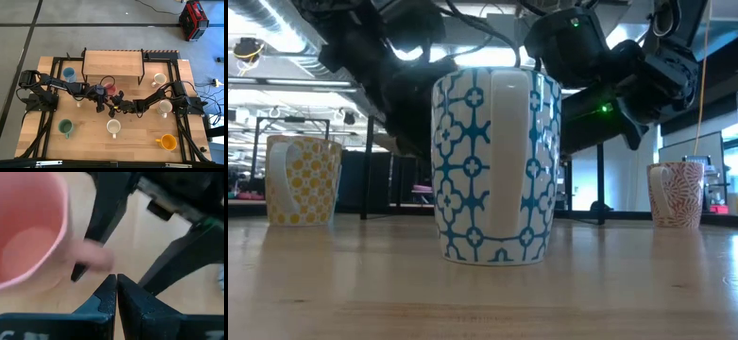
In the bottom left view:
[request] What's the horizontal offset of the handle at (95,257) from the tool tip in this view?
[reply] Left: 0.5 inches.
